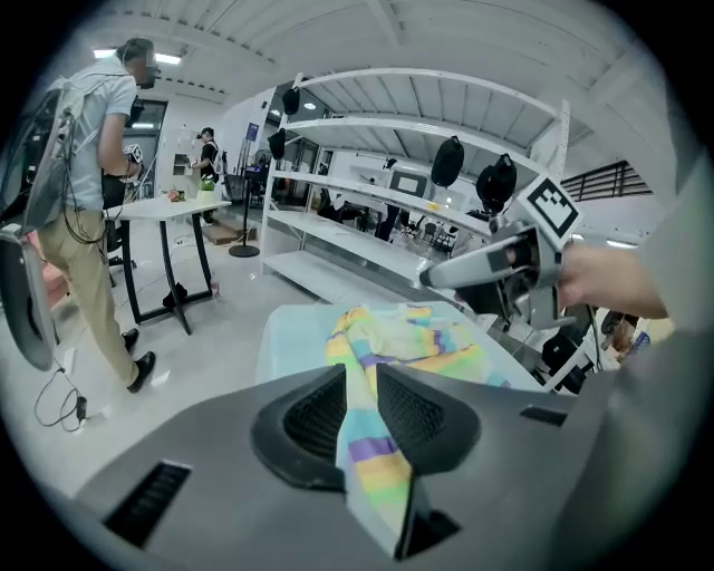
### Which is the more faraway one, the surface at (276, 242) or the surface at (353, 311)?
surface at (276, 242)

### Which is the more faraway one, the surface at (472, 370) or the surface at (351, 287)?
surface at (351, 287)

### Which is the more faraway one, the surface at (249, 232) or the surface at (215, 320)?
surface at (249, 232)

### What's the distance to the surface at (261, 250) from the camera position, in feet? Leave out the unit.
5.1

